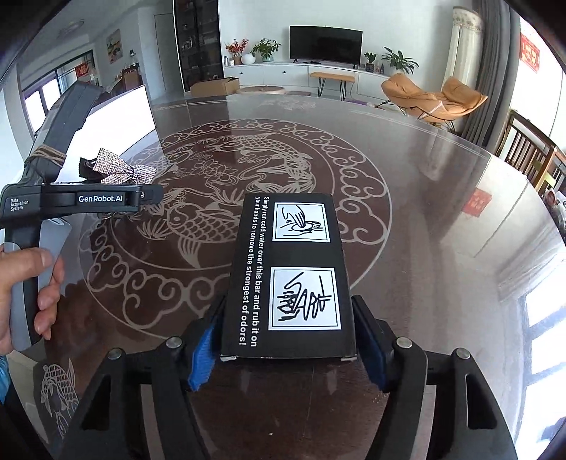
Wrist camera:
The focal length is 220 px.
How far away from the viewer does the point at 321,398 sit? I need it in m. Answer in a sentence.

From the viewpoint of this photo, the point at 321,398 is 0.090 m away.

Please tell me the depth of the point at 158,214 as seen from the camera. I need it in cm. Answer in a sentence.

In this image, the depth of the point at 158,214 is roughly 17.4 cm.

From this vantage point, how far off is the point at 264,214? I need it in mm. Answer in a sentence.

In camera coordinates, the point at 264,214 has a depth of 135 mm.

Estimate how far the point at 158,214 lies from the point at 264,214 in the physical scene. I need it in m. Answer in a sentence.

The estimated distance from the point at 158,214 to the point at 264,214 is 0.111 m.

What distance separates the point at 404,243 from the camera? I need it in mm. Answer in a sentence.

The depth of the point at 404,243 is 151 mm.

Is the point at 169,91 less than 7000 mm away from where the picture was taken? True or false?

True.

